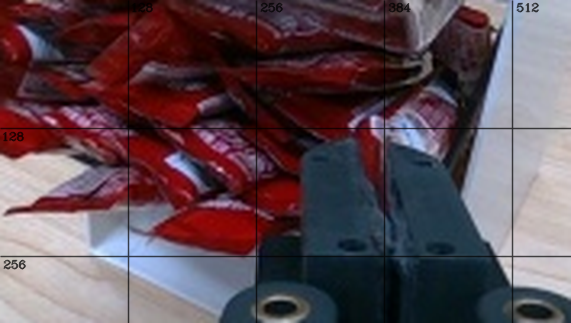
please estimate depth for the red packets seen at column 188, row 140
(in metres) 0.161 meters.
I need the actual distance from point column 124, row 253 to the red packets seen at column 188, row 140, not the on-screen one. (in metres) 0.123 meters.
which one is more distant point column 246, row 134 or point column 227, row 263 Point column 227, row 263.
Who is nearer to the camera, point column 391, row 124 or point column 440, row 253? Point column 440, row 253.
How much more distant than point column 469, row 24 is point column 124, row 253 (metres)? 0.110 meters.
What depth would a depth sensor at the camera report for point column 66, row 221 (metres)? 0.289 meters.
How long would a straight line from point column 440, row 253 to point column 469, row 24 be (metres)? 0.093 meters.
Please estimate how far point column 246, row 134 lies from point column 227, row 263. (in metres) 0.104 meters.
